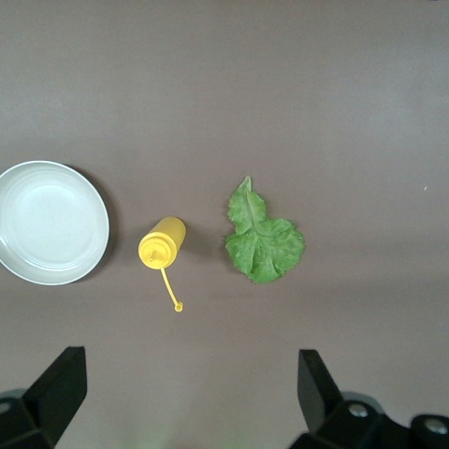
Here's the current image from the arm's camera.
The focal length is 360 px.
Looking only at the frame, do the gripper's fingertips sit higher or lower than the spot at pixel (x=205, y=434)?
higher
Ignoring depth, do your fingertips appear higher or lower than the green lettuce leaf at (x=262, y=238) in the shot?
lower
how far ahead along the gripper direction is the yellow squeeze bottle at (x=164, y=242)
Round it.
28 centimetres
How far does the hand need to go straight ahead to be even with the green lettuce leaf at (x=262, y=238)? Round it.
41 centimetres
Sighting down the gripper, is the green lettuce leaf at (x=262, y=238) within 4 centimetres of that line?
nope
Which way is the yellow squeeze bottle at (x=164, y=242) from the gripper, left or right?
left
